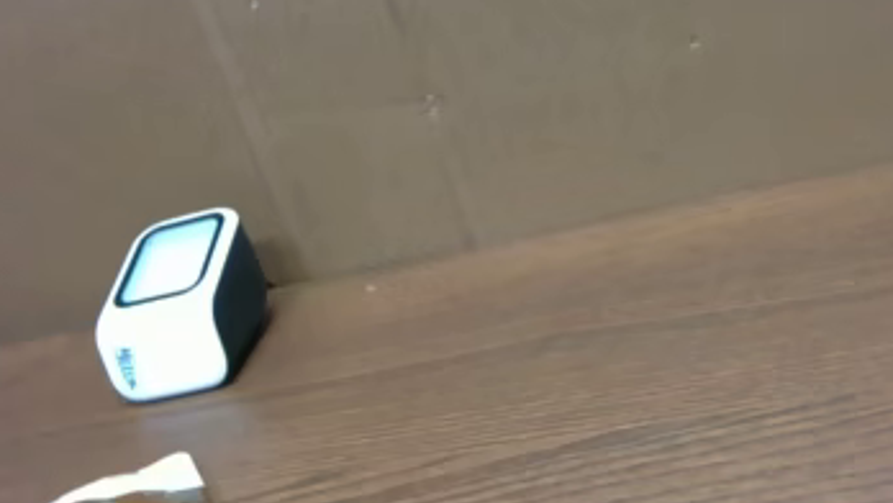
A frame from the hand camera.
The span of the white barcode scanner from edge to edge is 11.9 cm.
